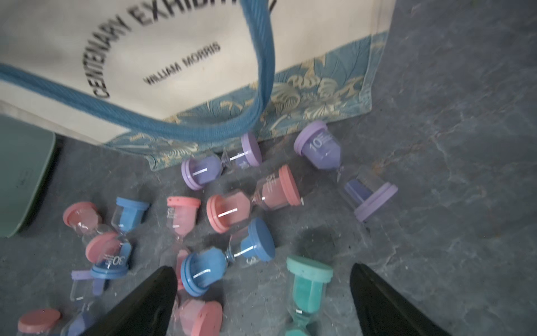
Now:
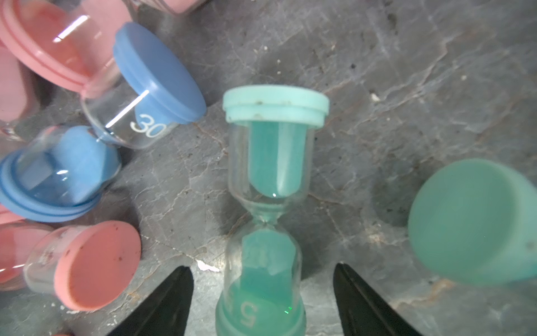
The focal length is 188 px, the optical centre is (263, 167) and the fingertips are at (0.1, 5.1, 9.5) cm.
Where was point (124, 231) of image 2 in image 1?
[219, 309]
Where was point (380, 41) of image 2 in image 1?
[362, 238]
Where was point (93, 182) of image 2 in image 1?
[215, 278]
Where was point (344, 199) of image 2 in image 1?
[345, 323]
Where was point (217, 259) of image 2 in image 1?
out of view
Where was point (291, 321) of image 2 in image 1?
out of view
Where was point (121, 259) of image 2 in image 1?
[214, 328]
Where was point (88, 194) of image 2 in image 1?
[209, 284]
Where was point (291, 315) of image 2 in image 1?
out of view
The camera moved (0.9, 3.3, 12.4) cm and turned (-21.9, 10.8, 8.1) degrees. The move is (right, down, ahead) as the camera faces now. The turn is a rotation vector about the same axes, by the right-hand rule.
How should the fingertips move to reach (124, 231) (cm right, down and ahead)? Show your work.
In image 1: (219, 309)
Lens distortion: small
Without the rotation = (219, 309) rotated by (21.9, -10.8, -8.1) degrees = (205, 228)
Disparity in x = 205 - 124 = 81 px
Pixels from centre = 205 - 263 = -58 px
Depth = (focal length * move right - pixels from centre * move ahead) / disparity = (188 * 0.9 - (-58) * 12.4) / 81 = (169.2 - (-719.2)) / 81 = 888.4 / 81 = 11.0 cm
Right of the camera ≈ -8.1 cm
Down from the camera ≈ 3.5 cm
From the fingertips = (right, down, depth) - fingertips = (-8.1, 3.5, 11.0) - (0.1, 5.1, 9.5) = (-8.2, -1.6, 1.5) cm
Would the fingertips close on that exact spot? no
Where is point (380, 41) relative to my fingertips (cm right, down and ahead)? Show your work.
In image 1: (362, 238)
Lens distortion: small, but non-square pixels can throw off triangulation
Estimated depth ≈ 9.0 cm
Right of the camera ≈ 5.6 cm
Down from the camera ≈ -5.6 cm
From the fingertips = (right, down, depth) - fingertips = (5.6, -5.6, 9.0) - (0.1, 5.1, 9.5) = (5.5, -10.7, -0.5) cm
Would the fingertips close on that exact spot? no
